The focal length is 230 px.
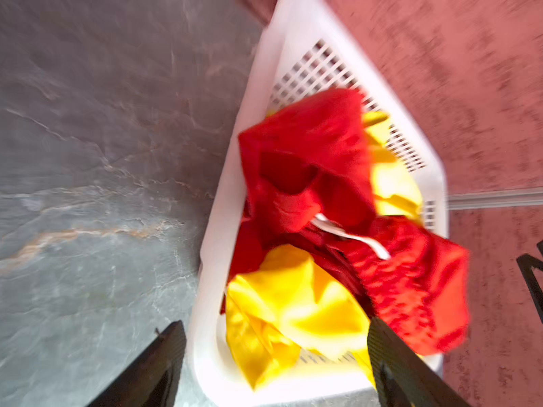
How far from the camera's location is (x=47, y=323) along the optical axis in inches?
6.04

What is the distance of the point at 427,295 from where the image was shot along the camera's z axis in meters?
0.183

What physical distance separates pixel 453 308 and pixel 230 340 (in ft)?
0.642

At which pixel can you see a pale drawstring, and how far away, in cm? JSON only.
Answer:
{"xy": [351, 237], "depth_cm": 17.8}

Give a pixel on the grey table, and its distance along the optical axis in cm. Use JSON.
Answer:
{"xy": [76, 211], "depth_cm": 16.6}

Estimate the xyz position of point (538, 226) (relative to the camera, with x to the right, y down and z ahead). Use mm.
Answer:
(665, 53, 557)

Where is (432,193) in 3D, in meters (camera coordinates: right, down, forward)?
(0.251, -0.015, 0.350)

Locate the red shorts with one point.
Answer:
[312,151]

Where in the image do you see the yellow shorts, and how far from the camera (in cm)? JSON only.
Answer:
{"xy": [291, 303], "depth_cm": 13.3}

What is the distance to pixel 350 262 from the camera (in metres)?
0.181

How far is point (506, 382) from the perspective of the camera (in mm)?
529

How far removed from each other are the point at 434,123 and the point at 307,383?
458 millimetres

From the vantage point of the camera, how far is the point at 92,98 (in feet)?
0.579

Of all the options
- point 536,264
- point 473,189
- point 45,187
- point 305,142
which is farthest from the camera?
point 473,189

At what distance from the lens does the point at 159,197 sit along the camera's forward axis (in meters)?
0.200

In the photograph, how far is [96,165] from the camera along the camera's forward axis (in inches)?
6.89

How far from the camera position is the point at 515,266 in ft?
1.864

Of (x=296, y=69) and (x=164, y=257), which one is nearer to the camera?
(x=164, y=257)

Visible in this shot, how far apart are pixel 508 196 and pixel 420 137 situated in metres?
0.522

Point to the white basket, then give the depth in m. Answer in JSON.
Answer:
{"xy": [220, 226], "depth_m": 0.122}

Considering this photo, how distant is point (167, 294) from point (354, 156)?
0.185 m

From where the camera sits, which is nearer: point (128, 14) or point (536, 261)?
point (128, 14)
